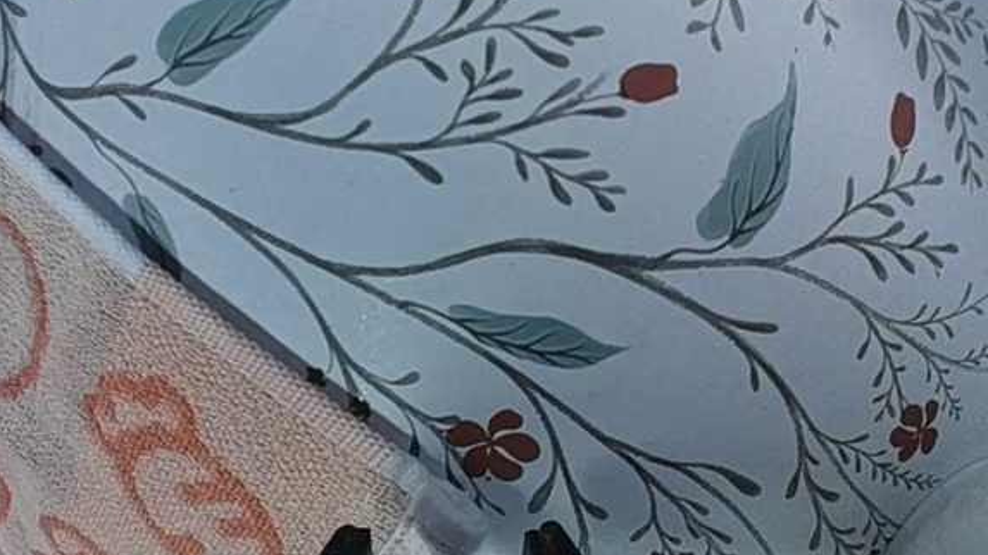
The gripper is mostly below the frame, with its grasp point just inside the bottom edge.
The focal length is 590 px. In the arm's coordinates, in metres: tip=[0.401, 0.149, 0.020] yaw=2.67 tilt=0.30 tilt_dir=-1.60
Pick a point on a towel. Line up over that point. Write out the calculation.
Towel: pixel (116, 483)
Where the gripper would land: (454, 510)
Error right in the picture ~ -0.081 m
Error up in the picture ~ -0.006 m (measured parallel to the ground, though from here the point appears above the landing spot)
Picture right, in the arm's axes = (cos(yaw), sin(yaw)) = (cos(2.67), sin(2.67)) = (-0.891, 0.454)
Picture up, in the arm's axes = (-sin(yaw), cos(yaw)) = (-0.454, -0.891)
Move = error right * picture right + error up * picture up = -0.081 * (-0.891, 0.454) + (-0.006) * (-0.454, -0.891) = (0.075, -0.031) m
Target = tip + move = (0.401, 0.149) + (0.075, -0.031) = (0.476, 0.118) m
Distance to move = sqrt(0.075**2 + (-0.031)**2) = 0.081 m
Already lined up (within 0.02 m)? 0.081 >= 0.02, so no
